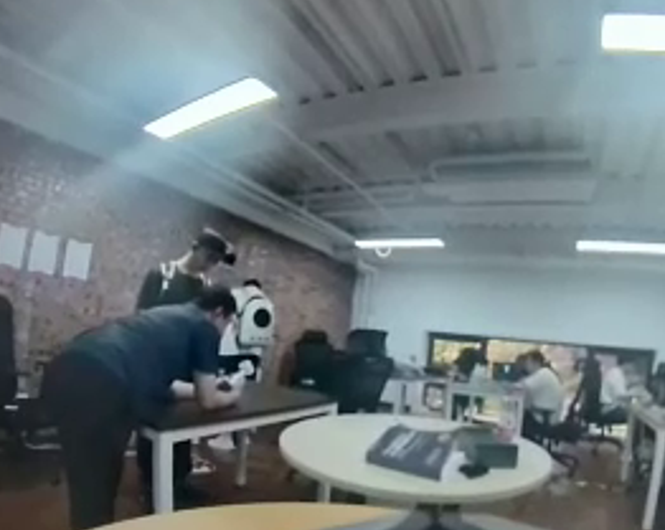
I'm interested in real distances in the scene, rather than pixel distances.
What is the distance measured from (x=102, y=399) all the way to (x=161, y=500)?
0.425m

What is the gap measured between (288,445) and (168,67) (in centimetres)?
271.7

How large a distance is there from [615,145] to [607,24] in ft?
6.806

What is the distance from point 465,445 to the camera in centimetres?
107.9

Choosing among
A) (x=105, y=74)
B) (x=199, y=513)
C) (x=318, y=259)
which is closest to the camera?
(x=199, y=513)

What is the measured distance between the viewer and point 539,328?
4.308m

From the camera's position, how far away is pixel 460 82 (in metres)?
2.372

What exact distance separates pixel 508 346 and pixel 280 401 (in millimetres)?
3653

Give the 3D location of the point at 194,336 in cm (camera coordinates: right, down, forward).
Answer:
(-54.0, 26.2, 146.9)

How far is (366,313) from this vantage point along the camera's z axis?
554.3 cm

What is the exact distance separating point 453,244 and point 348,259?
1.606 meters

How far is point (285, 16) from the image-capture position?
2.182m

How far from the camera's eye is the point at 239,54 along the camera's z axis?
2.574 m

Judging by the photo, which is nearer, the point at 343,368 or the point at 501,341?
the point at 343,368

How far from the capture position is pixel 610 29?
1.097 meters

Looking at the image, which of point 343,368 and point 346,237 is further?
point 346,237

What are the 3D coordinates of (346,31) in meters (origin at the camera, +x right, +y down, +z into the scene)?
(0.039, -1.429, 2.238)

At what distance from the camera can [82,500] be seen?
1.034 metres

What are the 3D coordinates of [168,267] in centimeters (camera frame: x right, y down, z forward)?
(-93.2, -0.1, 218.9)

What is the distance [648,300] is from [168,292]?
16.326 ft

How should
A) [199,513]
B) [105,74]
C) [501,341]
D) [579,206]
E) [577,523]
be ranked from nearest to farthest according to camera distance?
[199,513] → [577,523] → [105,74] → [579,206] → [501,341]

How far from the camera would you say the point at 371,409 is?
94.73 inches

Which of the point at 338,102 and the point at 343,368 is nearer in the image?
the point at 343,368
